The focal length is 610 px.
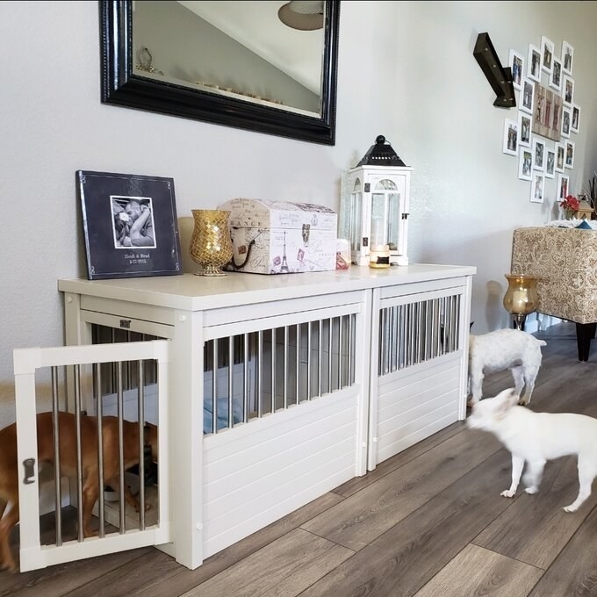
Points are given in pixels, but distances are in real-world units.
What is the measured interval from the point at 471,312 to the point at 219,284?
209 cm

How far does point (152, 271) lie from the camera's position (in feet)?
4.79

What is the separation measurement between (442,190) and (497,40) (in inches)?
34.9

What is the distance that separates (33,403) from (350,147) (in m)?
1.51

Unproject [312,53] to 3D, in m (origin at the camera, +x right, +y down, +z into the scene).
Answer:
(0.05, -0.77, 1.91)

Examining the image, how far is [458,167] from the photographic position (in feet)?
9.41

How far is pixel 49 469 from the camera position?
1.29 m

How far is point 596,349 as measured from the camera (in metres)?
3.31

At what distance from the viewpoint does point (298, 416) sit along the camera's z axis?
54.6 inches

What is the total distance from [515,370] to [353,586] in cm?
144

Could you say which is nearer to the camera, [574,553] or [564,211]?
[574,553]

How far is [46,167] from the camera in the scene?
51.0 inches

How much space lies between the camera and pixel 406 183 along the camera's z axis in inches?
79.3

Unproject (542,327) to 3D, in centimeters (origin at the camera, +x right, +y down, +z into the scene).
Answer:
(158, 19, 395)

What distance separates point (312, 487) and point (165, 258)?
2.16 ft

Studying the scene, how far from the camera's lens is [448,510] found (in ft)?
4.66

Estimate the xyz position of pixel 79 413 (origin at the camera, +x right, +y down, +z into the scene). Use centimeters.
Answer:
(-40, 21, 111)

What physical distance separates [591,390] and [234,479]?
6.02 ft

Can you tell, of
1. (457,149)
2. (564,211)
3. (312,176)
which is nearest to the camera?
(312,176)

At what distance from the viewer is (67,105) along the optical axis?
131cm

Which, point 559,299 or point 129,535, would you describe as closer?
point 129,535

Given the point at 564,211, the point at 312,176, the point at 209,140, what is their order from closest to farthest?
the point at 209,140
the point at 312,176
the point at 564,211

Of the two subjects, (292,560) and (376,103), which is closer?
(292,560)
